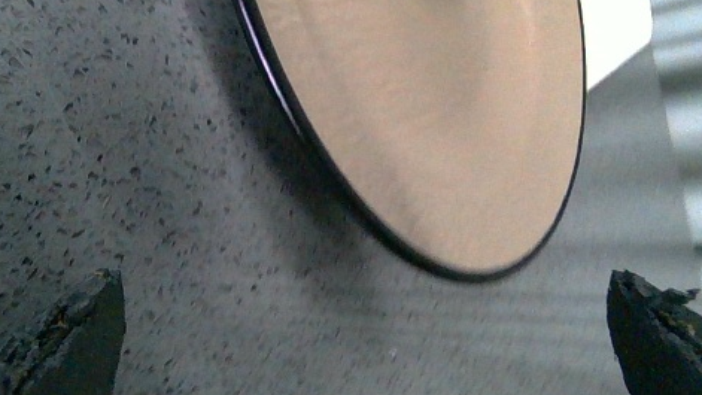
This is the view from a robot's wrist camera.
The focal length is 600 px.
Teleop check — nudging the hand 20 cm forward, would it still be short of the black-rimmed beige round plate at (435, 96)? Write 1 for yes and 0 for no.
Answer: 0
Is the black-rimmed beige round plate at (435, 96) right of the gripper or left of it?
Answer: right
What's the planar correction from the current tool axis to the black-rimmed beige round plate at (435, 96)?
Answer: right by 4.2 cm / down by 2.6 cm
